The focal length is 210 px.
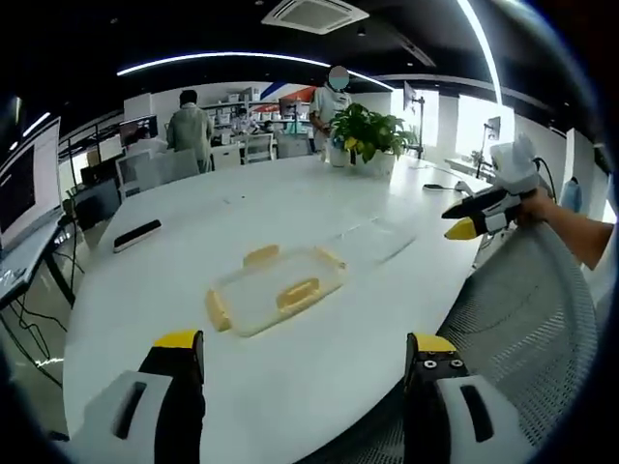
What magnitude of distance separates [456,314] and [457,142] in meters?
5.450

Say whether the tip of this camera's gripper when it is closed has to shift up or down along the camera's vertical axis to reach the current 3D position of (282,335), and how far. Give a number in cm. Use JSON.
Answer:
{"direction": "down", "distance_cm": 5.8}

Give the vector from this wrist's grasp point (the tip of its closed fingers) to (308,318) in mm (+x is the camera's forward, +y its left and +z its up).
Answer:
(108, -4, -45)

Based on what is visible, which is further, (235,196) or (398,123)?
(398,123)

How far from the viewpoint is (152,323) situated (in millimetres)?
201

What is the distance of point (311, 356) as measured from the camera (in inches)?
7.39

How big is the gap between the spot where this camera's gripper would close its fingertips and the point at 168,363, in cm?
8.5

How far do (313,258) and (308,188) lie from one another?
0.394m

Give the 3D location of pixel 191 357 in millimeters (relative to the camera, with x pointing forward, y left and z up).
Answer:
(71, 52, -54)

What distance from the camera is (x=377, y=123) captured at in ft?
2.368

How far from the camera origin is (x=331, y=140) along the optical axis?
38.77 inches

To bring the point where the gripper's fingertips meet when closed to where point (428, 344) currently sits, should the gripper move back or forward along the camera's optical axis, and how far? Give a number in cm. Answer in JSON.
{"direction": "back", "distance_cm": 4.4}

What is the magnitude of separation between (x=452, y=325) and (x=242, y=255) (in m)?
0.353

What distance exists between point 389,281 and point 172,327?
310mm

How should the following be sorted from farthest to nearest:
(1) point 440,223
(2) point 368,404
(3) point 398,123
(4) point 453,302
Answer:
(3) point 398,123, (1) point 440,223, (4) point 453,302, (2) point 368,404

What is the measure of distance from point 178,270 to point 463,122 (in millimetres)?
5866

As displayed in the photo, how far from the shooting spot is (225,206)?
548 millimetres

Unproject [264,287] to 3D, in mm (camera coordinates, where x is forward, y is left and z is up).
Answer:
(277, 59, -68)

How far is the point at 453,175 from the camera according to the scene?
3.854 ft

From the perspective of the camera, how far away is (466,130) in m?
3.292

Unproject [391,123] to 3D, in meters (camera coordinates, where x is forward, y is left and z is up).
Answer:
(0.706, -0.356, 0.485)

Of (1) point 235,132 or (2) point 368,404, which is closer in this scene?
(2) point 368,404

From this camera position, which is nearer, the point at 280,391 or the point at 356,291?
the point at 280,391

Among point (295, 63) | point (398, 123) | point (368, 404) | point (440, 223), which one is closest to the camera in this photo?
point (368, 404)

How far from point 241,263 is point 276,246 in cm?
6.9

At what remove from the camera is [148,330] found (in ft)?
0.624

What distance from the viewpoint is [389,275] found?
296mm
